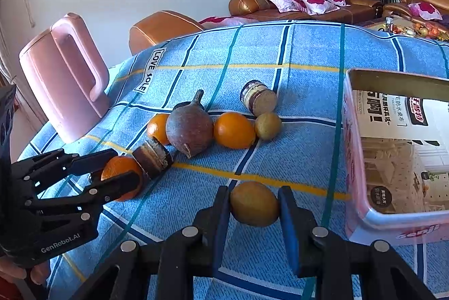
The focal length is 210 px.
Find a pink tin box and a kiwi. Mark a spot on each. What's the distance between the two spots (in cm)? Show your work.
Pink tin box: at (367, 225), depth: about 9.0 cm
Kiwi: at (254, 206), depth: about 10.6 cm
Difference in the image plane: about 6.0 cm
Depth difference = 10.6 - 9.0 = 1.6 cm
Total distance = sqrt(difference in the image plane^2 + depth difference^2) = sqrt(6.0^2 + 1.6^2) = 6.2 cm
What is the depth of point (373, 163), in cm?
15.3
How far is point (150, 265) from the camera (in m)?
0.061
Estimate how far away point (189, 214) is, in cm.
15.4
